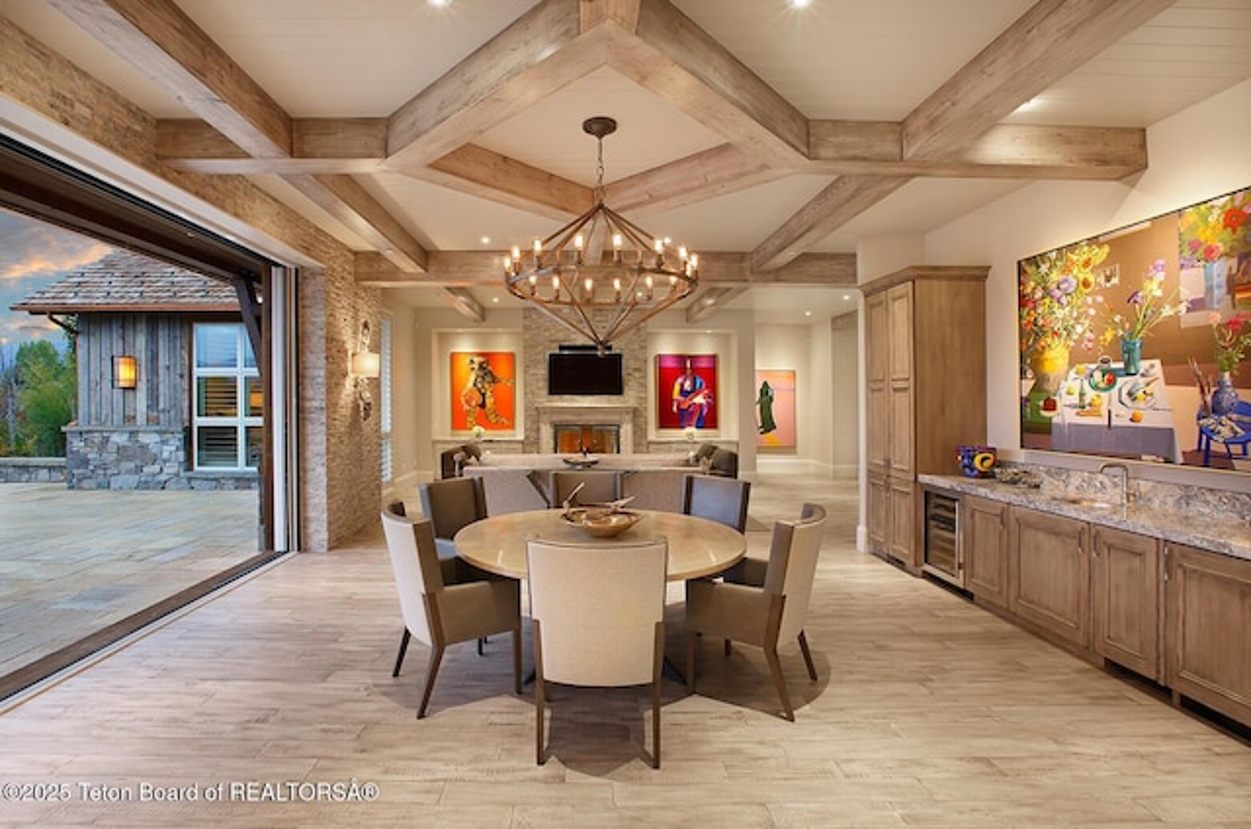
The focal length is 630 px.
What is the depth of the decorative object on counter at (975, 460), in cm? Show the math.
Edges: (958, 462), (998, 462)
Real size ≈ 29.7 cm
Apparent size = 998 - 958 = 40 px
Depth = focal length × real size / apparent size = 630 × 29.7 / 40 = 467.8 cm
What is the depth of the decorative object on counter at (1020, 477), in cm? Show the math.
Edges: (993, 474), (1042, 480)
Real size ≈ 34.4 cm
Apparent size = √((1042 - 993)² + (480 - 474)²) = 49 px
Depth = focal length × real size / apparent size = 630 × 34.4 / 49 = 442.3 cm
